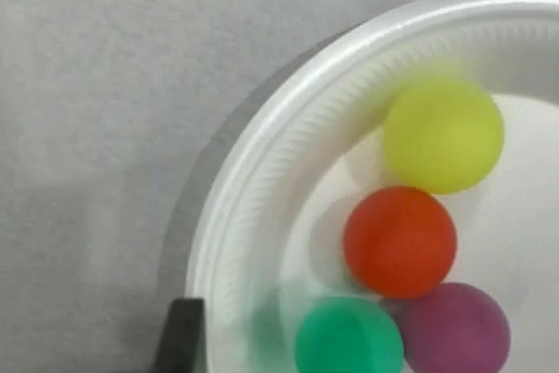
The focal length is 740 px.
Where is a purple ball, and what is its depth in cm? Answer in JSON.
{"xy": [461, 337], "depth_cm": 25.7}
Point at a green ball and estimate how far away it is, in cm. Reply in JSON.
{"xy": [346, 353], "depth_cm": 25.7}
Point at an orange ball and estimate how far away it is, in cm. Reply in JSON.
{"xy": [401, 243], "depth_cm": 25.1}
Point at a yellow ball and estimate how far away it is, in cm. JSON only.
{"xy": [446, 131], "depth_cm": 24.2}
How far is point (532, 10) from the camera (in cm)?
24.0
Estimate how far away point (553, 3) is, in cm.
23.9
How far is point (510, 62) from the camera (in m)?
0.257
